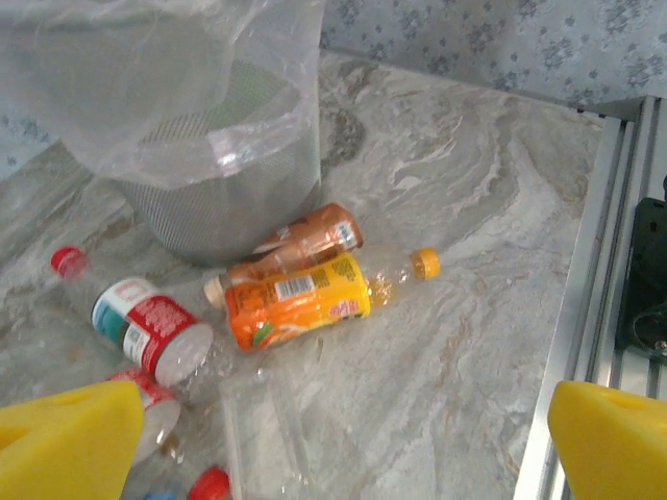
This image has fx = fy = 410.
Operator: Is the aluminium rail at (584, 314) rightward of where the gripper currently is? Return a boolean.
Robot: True
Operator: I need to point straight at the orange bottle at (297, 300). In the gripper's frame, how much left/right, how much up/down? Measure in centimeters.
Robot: 4.0 to the left; 12.1 down
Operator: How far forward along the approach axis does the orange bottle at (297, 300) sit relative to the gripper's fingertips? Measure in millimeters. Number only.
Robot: 234
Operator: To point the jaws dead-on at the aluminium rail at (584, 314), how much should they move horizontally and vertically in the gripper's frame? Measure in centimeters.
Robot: 24.1 to the right; 16.0 down
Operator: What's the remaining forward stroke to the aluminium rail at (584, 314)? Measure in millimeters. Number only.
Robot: 272
